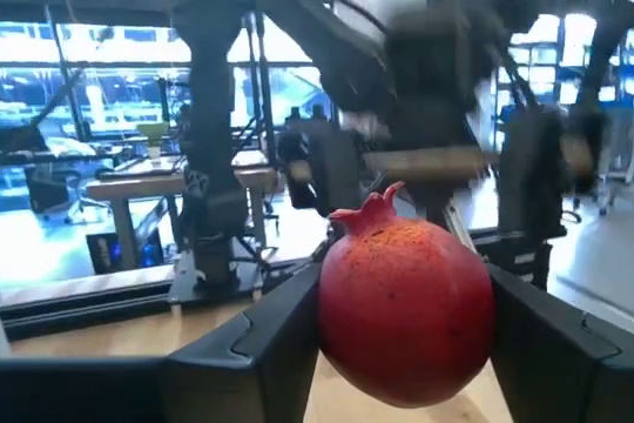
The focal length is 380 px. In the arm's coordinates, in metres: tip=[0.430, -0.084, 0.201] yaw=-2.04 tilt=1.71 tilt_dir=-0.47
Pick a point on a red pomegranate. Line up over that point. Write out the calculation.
Red pomegranate: pixel (404, 310)
Spot straight below the gripper: (406, 281)
Gap right in the picture ≈ -0.003 m
Gap up in the picture ≈ -0.028 m
Picture right, in the arm's axes = (cos(yaw), sin(yaw)) = (cos(-2.04), sin(-2.04)) = (-0.452, -0.892)
Picture up, in the arm's axes = (-sin(yaw), cos(yaw)) = (0.892, -0.452)
Move = gap right * picture right + gap up * picture up = -0.003 * (-0.452, -0.892) + (-0.028) * (0.892, -0.452) = (-0.024, 0.015) m
Goal = tip + move = (0.430, -0.084) + (-0.024, 0.015) = (0.406, -0.069) m
Distance to move = sqrt((-0.024)^2 + 0.015^2) = 0.028 m
Lined up already (within 0.02 m)? 0.028 >= 0.02, so no
